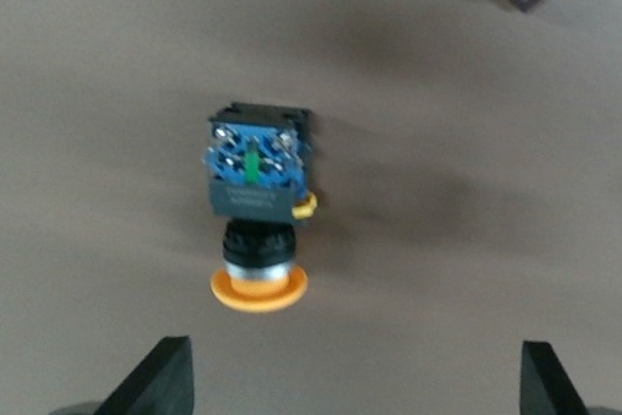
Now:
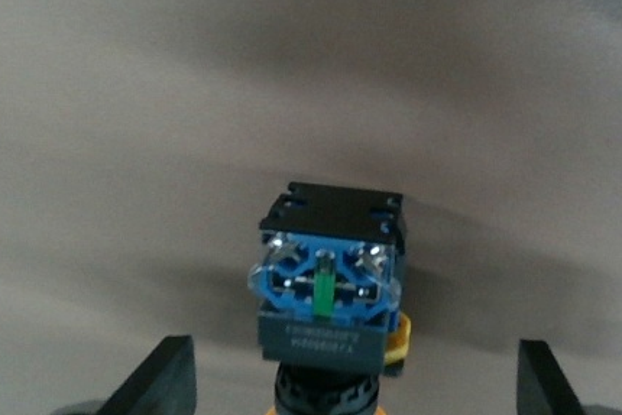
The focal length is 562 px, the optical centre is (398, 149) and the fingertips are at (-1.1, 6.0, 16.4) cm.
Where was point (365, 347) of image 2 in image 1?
[280, 203]
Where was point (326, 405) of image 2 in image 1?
[256, 246]
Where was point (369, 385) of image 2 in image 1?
[287, 236]
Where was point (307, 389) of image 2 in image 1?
[243, 236]
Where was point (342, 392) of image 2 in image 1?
[266, 238]
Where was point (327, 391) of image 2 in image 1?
[256, 237]
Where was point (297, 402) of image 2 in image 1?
[237, 246]
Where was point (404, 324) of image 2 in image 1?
[311, 197]
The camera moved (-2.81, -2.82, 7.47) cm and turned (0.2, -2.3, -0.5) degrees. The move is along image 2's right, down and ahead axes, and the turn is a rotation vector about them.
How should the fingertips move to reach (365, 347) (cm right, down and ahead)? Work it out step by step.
Match in image 1: (280, 203)
Lens distortion: small
Corrected for the turn = (280, 203) rotated by (-0.2, 2.3, 0.5) degrees = (303, 204)
Disparity in y = 204 - 347 = -143 px
Pixels from centre = 204 - 149 = 55 px
Depth = (focal length * move down - pixels from centre * move ahead) / disparity = (562 * (-2.82) - 55 * 7.47) / (-143) = (-1584.84 - 410.85) / (-143) = -1995.69 / (-143) = 14.0 cm
Right of the camera = (x - centre x) * depth / focal length = (365 - 398) * 14.0 / 562 = -0.8 cm
Down from the camera = (y - centre y) * depth / focal length = (347 - 149) * 14.0 / 562 = 4.9 cm
Offset = (right, down, depth) - fingertips = (-0.8, 4.9, 14.0) - (-1.1, 6.0, 16.4) = (0.3, -1.1, -2.4) cm
If I closed now, would that point be between the fingertips? maybe
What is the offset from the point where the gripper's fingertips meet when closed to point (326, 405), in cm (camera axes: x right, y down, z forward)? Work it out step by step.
Match in image 1: (256, 246)
Lens distortion: small
Corrected for the turn = (256, 246) rotated by (-0.2, 2.3, 0.5) degrees = (279, 246)
Disparity in y = 246 - 405 = -159 px
Pixels from centre = 246 - 149 = 97 px
Depth = (focal length * move down - pixels from centre * move ahead) / disparity = (562 * (-2.82) - 97 * 7.47) / (-159) = (-1584.84 - 724.59) / (-159) = -2309.43 / (-159) = 14.5 cm
Right of the camera = (x - centre x) * depth / focal length = (326 - 398) * 14.5 / 562 = -1.9 cm
Down from the camera = (y - centre y) * depth / focal length = (405 - 149) * 14.5 / 562 = 6.6 cm
Offset = (right, down, depth) - fingertips = (-1.9, 6.6, 14.5) - (-1.1, 6.0, 16.4) = (-0.8, 0.6, -1.9) cm
If I closed now, would that point be between the fingertips? yes
